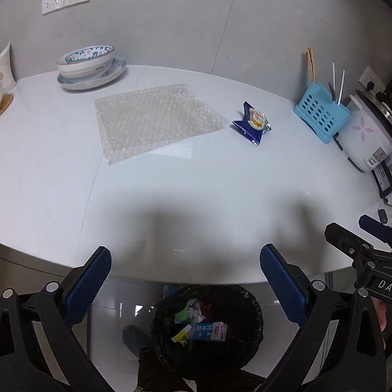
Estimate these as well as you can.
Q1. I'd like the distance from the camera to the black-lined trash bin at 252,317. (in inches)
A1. ~15.8 in.

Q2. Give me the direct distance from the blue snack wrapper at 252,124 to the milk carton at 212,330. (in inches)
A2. ~23.3 in.

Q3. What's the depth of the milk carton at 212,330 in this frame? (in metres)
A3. ~0.477 m.

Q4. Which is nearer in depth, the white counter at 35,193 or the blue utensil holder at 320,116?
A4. The white counter.

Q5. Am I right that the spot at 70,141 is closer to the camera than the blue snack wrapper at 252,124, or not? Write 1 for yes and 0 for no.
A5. 1

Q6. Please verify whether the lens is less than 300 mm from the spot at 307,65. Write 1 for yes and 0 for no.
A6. 0

